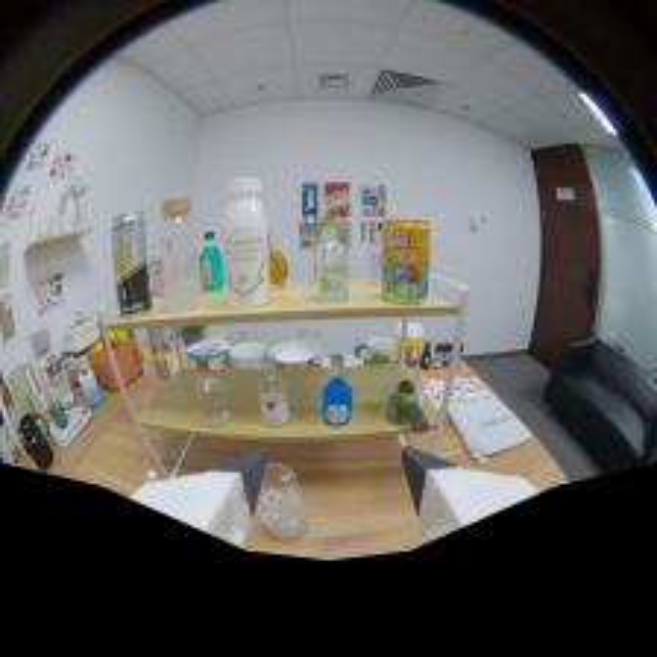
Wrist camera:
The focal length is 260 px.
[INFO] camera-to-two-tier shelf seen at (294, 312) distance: 0.26m
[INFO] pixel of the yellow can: (406, 262)
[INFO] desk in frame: true
